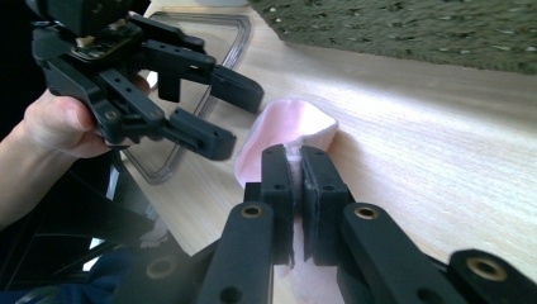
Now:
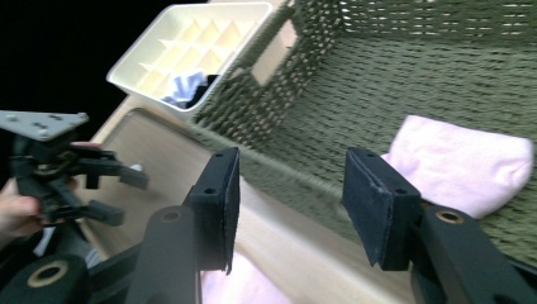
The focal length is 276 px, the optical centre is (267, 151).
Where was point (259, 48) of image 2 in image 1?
out of view
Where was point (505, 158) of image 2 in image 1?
out of view
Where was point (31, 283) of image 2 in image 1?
on the gripper
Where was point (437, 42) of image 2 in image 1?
out of view
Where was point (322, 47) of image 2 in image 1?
out of view
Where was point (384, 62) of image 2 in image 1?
out of view
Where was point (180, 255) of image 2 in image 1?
on the gripper
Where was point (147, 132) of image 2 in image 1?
hidden
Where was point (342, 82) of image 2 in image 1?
out of view
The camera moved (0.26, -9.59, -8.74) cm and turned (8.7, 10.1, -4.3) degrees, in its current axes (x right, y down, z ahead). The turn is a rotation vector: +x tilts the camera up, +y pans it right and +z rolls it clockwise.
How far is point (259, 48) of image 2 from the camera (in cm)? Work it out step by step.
Same point in image 1: out of view, so can't triangulate
Depth by eye ≈ 28.0 cm
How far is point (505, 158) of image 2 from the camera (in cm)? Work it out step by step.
Same point in image 1: out of view, so can't triangulate
Depth by eye ≈ 21.0 cm
